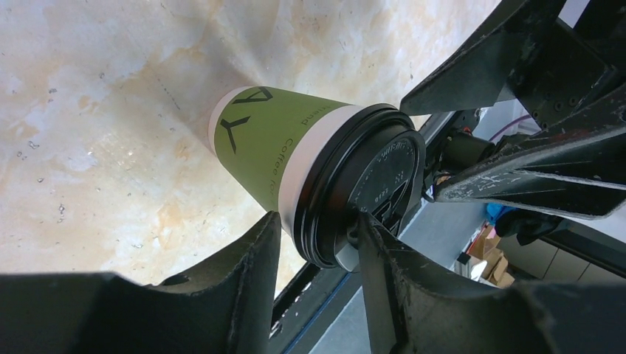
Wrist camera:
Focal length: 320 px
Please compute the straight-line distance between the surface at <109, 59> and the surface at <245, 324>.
15.7 centimetres
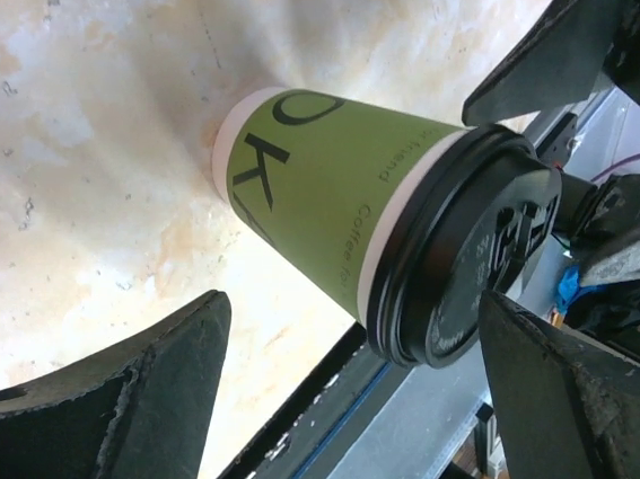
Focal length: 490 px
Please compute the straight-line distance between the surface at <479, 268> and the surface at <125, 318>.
15.0 centimetres
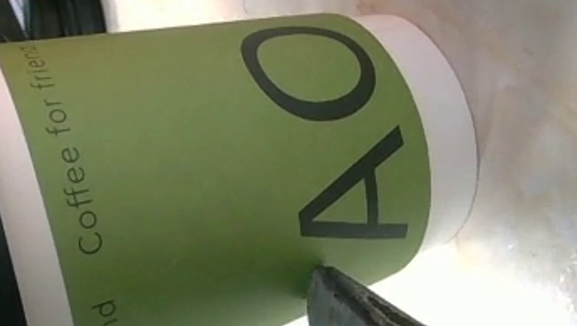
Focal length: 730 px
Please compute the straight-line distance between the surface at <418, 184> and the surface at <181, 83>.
5.4 centimetres
